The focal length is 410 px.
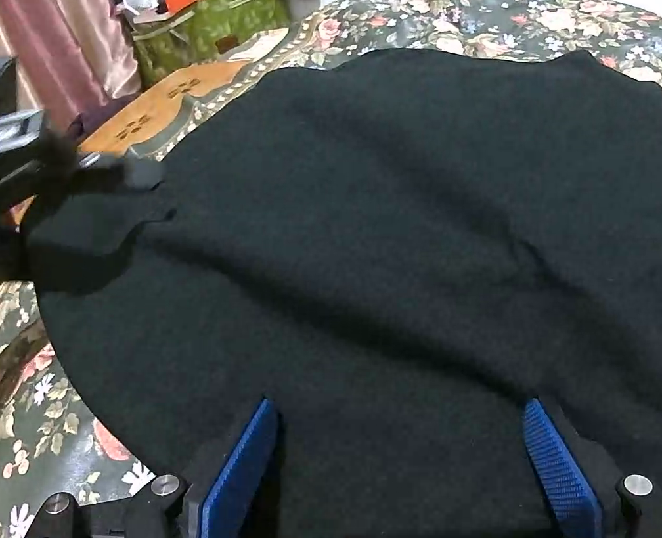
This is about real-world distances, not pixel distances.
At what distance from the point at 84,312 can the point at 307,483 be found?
0.432ft

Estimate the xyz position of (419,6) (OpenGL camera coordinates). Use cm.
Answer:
(11.3, 39.5, -50.4)

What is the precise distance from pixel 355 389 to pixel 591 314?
0.075 metres

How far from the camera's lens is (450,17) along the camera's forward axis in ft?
1.573

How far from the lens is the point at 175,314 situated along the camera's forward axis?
147 millimetres

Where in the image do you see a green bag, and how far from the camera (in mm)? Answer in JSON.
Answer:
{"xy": [210, 25], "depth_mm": 1220}

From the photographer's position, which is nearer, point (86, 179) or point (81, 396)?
point (81, 396)

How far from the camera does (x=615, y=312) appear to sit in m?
0.100

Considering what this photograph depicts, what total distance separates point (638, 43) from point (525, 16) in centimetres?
17.2

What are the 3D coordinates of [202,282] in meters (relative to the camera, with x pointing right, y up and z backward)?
(-0.051, -0.004, -0.154)

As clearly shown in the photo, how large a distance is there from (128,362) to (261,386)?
57 mm

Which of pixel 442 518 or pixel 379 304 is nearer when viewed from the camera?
pixel 442 518

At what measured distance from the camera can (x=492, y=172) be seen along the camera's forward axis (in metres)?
0.150

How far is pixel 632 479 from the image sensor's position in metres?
0.055

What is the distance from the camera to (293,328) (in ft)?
0.436

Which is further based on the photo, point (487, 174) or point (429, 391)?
point (487, 174)

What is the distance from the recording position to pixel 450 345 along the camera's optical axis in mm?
111

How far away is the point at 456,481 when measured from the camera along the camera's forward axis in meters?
0.088
